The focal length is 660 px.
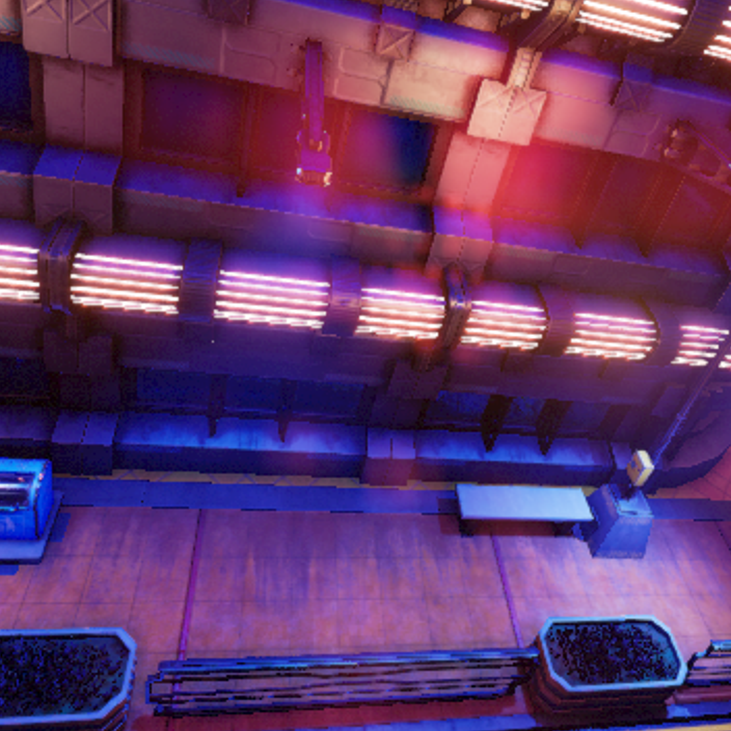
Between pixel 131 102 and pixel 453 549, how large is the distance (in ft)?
28.4

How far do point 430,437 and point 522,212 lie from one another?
4874 millimetres

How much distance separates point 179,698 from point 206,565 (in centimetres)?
184

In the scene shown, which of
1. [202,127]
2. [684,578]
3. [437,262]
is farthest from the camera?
[684,578]

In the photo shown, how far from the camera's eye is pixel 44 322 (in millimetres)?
9807

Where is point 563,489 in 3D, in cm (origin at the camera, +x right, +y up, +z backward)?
(373, -220, -1245)

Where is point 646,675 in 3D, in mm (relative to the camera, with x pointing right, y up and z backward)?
(4184, -4452, -10150)

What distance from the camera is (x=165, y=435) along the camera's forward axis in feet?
38.7

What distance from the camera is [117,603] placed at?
1049 centimetres

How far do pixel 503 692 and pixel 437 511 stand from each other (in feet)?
10.2

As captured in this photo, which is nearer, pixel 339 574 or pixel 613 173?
pixel 613 173

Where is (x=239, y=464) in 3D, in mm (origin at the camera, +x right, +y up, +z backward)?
(-2075, -1573, -12205)

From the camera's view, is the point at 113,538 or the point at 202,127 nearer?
the point at 202,127

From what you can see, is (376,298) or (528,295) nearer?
(376,298)

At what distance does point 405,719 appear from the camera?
9984 millimetres

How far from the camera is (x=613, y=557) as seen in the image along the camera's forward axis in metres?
12.4

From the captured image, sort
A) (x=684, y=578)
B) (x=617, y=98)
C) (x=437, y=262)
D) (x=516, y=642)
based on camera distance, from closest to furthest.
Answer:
(x=617, y=98), (x=437, y=262), (x=516, y=642), (x=684, y=578)

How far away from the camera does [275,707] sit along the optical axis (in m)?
9.76

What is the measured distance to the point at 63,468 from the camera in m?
11.7

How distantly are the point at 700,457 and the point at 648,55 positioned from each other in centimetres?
927

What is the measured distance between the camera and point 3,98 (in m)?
8.29

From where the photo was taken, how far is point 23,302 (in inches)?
377

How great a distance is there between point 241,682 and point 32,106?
7.93m
